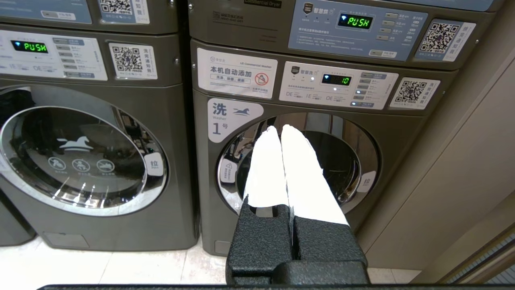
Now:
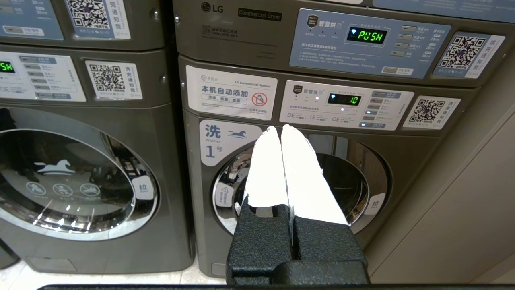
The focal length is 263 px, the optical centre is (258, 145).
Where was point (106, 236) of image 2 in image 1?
[116, 212]
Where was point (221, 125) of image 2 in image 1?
[227, 103]
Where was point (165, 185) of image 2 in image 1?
[174, 162]
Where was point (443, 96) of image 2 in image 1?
[425, 78]
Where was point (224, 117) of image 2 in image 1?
[230, 96]
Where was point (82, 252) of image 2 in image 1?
[95, 228]
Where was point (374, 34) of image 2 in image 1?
[361, 20]
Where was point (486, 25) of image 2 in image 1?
[458, 13]
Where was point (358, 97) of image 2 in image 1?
[348, 78]
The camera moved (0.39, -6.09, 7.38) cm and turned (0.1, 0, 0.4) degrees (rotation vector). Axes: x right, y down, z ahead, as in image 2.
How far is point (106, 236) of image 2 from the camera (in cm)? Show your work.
Same point in image 1: (116, 212)
Lens distortion: small
With the camera's turn undone = (116, 212) rotated by (-0.1, 0, -0.4) degrees = (116, 213)
Shift in y = 213 − 236 = -23 px
Pixels from centre = 213 − 145 = 68 px
Depth = (focal length × move down − pixels from centre × move ahead) / shift = (263 × (-6.09) − 68 × 7.38) / (-23) = (-1601.67 − 501.84) / (-23) = -2103.51 / (-23) = 91.5 cm
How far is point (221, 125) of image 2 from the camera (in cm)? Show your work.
Same point in image 1: (227, 103)
Lens distortion: small
With the camera's turn undone = (227, 103) rotated by (-0.1, 0, -0.4) degrees = (227, 104)
Shift in y = 104 − 125 = -21 px
Pixels from centre = 104 − 145 = -41 px
Depth = (focal length × move down − pixels from centre × move ahead) / shift = (263 × (-6.09) − (-41) × 7.38) / (-21) = (-1601.67 − (-302.58)) / (-21) = -1299.09 / (-21) = 61.9 cm
